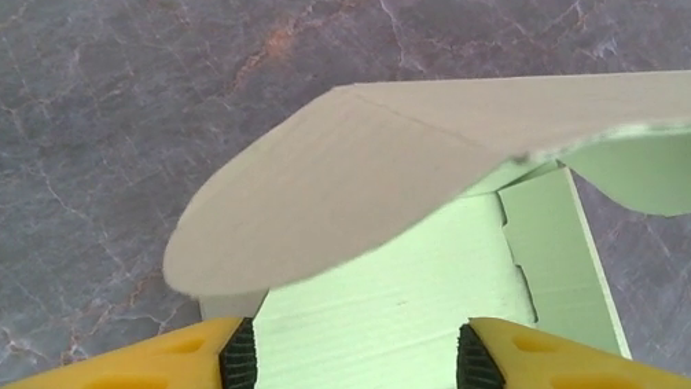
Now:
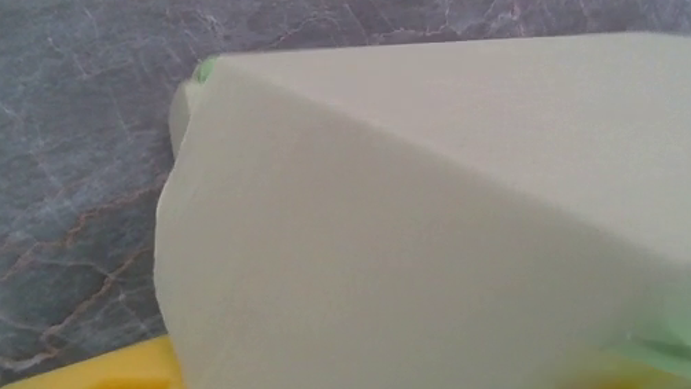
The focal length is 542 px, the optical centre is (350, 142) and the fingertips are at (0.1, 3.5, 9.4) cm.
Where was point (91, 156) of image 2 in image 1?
[140, 239]
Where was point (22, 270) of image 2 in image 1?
[103, 325]
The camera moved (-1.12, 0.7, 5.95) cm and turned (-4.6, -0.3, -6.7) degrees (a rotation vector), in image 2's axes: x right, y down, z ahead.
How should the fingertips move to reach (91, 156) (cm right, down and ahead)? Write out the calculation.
Match in image 1: (140, 239)
Lens distortion: small
Without the rotation = (140, 239) rotated by (4.6, 0.3, 6.7) degrees = (138, 170)
Parallax in x = 138 - 91 = 47 px
Pixels from centre = 138 - 350 = -212 px
Depth = (focal length * move right - pixels from centre * move ahead) / parallax = (542 * (-1.12) - (-212) * 5.95) / 47 = (-607.04 - (-1261.4)) / 47 = 654.36 / 47 = 13.9 cm
Right of the camera = (x - centre x) * depth / focal length = (91 - 350) * 13.9 / 542 = -6.6 cm
Down from the camera = (y - centre y) * depth / focal length = (156 - 142) * 13.9 / 542 = 0.4 cm
From the fingertips = (right, down, depth) - fingertips = (-6.6, 0.4, 13.9) - (0.1, 3.5, 9.4) = (-6.7, -3.1, 4.5) cm
Between the fingers? no
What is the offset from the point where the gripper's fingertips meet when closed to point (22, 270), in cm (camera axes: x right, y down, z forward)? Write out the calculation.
Match in image 1: (103, 325)
Lens distortion: small
Without the rotation = (103, 325) rotated by (4.6, 0.3, 6.7) degrees = (95, 249)
Parallax in x = 95 - 22 = 73 px
Pixels from centre = 95 - 350 = -255 px
Depth = (focal length * move right - pixels from centre * move ahead) / parallax = (542 * (-1.12) - (-255) * 5.95) / 73 = (-607.04 - (-1517.25)) / 73 = 910.21 / 73 = 12.5 cm
Right of the camera = (x - centre x) * depth / focal length = (22 - 350) * 12.5 / 542 = -7.6 cm
Down from the camera = (y - centre y) * depth / focal length = (270 - 142) * 12.5 / 542 = 3.0 cm
From the fingertips = (right, down, depth) - fingertips = (-7.6, 3.0, 12.5) - (0.1, 3.5, 9.4) = (-7.7, -0.5, 3.1) cm
Between the fingers? no
